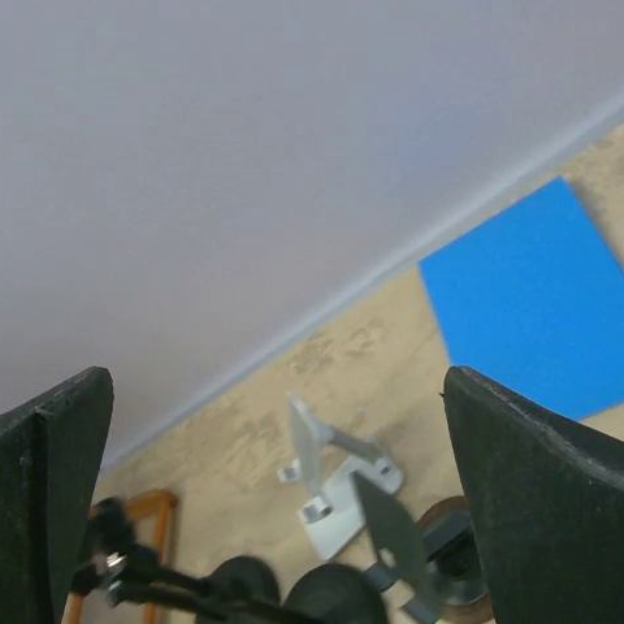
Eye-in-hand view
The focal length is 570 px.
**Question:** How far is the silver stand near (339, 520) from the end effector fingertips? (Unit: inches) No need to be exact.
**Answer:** 16

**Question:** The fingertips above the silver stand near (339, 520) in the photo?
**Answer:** yes

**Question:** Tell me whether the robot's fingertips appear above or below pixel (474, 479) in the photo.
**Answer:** above

